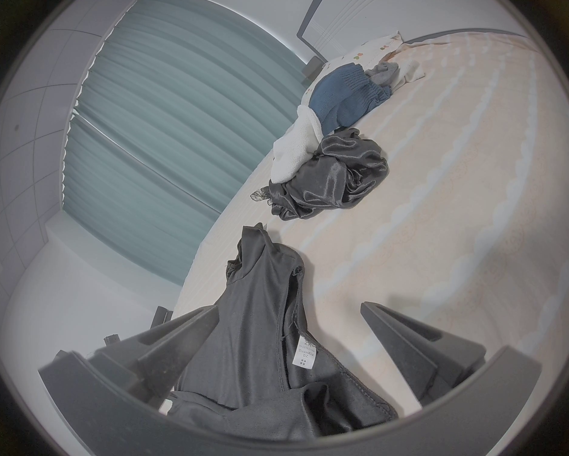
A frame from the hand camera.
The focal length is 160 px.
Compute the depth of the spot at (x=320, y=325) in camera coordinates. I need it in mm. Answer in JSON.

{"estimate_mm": 140}

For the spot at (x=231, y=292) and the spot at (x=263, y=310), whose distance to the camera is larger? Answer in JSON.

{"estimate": "spot at (x=231, y=292)"}

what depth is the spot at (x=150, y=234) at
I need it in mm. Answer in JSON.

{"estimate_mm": 1651}

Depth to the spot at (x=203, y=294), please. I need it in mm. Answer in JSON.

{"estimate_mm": 512}

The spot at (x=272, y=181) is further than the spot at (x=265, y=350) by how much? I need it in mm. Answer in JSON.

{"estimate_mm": 159}

